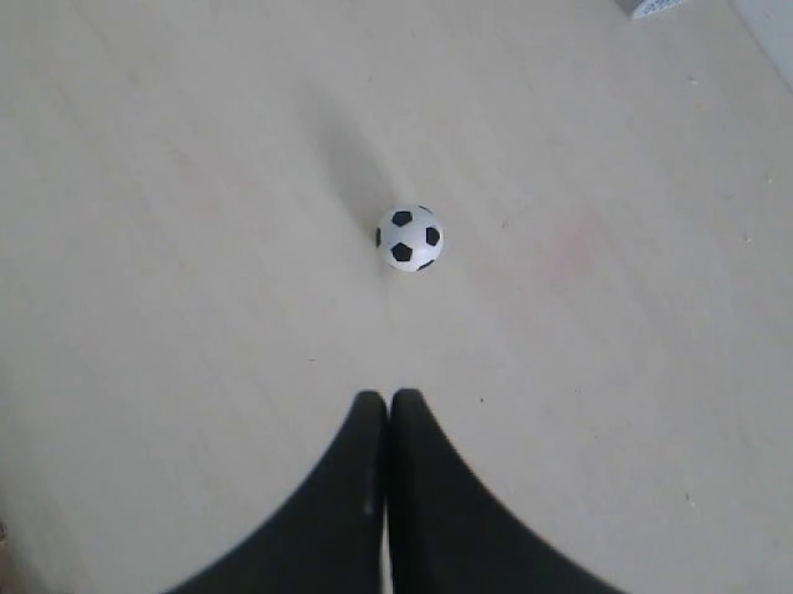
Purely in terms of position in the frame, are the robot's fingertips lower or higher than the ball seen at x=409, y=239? The robot's fingertips are lower in the frame.
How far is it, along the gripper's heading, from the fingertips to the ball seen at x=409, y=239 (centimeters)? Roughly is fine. It's 19 centimeters.
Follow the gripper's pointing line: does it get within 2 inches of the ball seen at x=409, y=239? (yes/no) Yes
